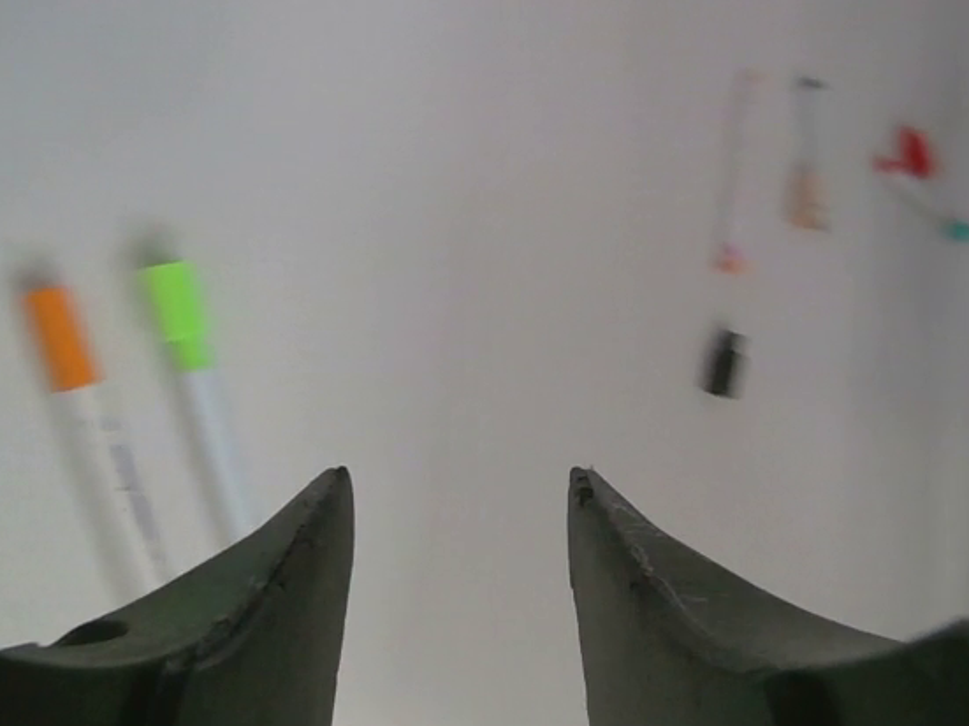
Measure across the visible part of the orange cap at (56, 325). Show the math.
Physical size ≈ 3.2 cm
Edges: (43, 286), (77, 388)
Size in pixels = √((77 − 43)² + (388 − 286)²) = 108 px
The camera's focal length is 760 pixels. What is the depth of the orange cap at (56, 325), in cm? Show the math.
Distance = focal length × physical size ÷ size in pixels = 760 × 3.2 ÷ 108 = 22.5 cm
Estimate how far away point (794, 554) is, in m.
0.44
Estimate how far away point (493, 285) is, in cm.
31.9
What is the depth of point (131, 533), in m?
0.24
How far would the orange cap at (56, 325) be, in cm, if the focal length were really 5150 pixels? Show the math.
Distance = focal length × physical size ÷ size in pixels = 5150 × 3.2 ÷ 108 = 152.6 cm
